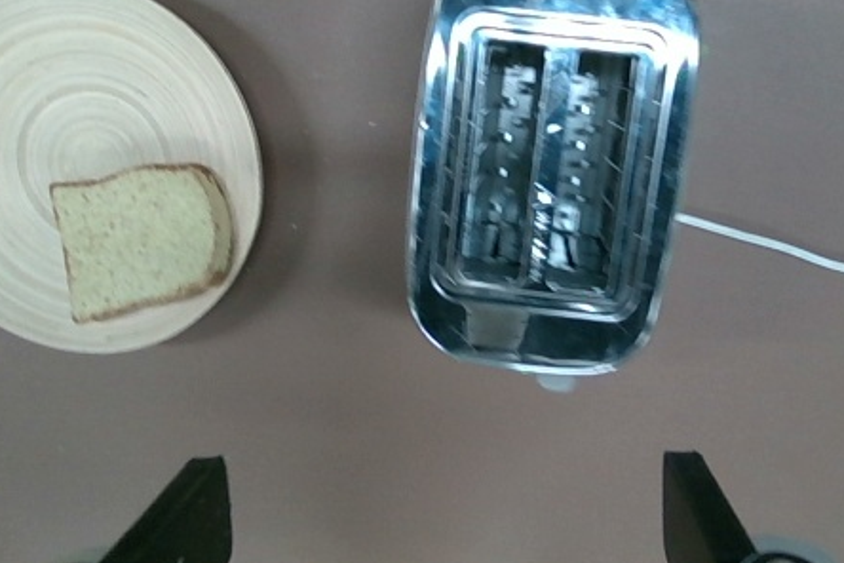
For the toast at (137,242), the width is 14.1cm.
The distance from the camera to the plate at (35,82) comes out to 58.9cm.
From the lens, the toast at (137,242) is about 60.6cm away.
